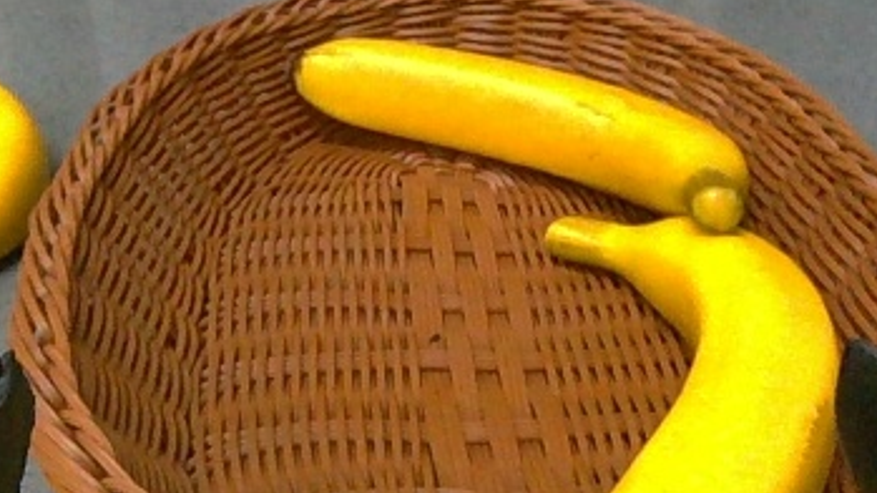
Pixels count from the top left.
To be horizontally centred in the photo, the banana @ <599, 134> would need to move left.
If the brown woven wicker basket @ <340, 413> were picked up and set down at the banana @ <599, 134>, it would have traveled across the image to the right.
The answer for where the banana @ <599, 134> is vertically in the image relative to the brown woven wicker basket @ <340, 413> is up.
